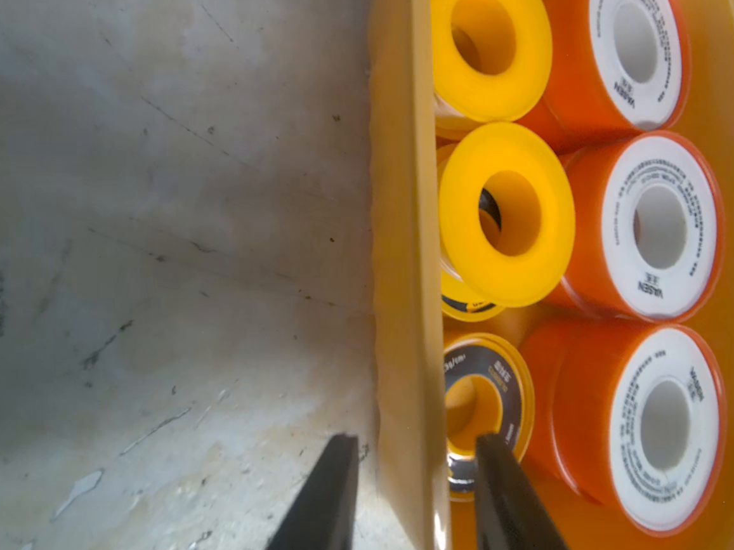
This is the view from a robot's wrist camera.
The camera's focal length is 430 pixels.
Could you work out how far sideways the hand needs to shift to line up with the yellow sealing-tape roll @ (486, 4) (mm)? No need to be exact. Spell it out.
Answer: right: twenty-two millimetres
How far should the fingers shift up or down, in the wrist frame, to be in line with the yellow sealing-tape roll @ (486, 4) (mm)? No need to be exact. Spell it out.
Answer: up: eighty-two millimetres
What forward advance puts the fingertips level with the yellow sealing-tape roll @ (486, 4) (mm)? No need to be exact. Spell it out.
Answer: one hundred one millimetres
